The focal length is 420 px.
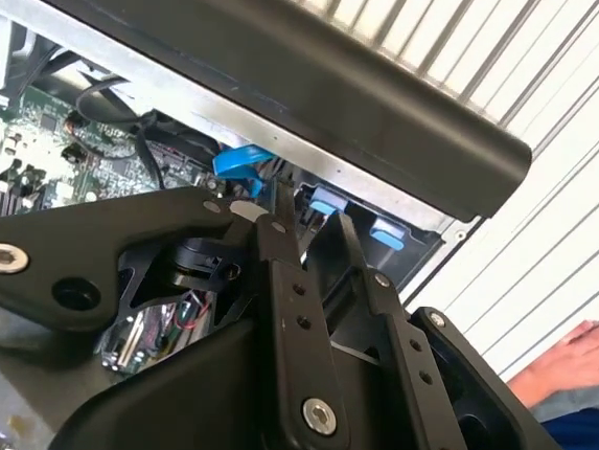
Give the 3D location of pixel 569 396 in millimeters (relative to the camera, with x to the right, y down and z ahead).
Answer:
(471, 299, 720)

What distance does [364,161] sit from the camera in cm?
16.3

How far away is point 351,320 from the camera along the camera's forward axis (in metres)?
0.116

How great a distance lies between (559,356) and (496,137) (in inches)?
22.63

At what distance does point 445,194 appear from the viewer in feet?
0.555

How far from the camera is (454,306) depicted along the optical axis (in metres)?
0.421

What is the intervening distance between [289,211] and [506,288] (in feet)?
1.148

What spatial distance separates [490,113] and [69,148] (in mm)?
328

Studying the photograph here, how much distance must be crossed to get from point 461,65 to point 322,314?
0.889 feet

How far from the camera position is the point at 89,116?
0.311 metres

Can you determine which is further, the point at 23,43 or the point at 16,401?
the point at 23,43

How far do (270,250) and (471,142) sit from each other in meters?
0.101

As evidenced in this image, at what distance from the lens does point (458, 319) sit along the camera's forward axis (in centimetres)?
42.9

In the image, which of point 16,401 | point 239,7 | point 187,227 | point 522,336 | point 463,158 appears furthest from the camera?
point 522,336

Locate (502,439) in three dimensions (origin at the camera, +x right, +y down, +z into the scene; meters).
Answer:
(0.044, 0.046, 0.089)

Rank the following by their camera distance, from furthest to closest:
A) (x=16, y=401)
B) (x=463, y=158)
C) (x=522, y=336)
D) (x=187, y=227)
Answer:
(x=522, y=336) → (x=463, y=158) → (x=187, y=227) → (x=16, y=401)

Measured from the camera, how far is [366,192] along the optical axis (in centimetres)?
17.1

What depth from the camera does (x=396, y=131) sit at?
15.7cm

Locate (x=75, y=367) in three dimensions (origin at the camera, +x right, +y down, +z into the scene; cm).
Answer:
(-3.7, 2.4, 6.7)

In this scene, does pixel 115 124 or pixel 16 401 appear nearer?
pixel 16 401

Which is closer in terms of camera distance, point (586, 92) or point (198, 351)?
point (198, 351)

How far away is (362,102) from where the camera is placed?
6.00 inches

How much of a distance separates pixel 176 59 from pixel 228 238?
74mm
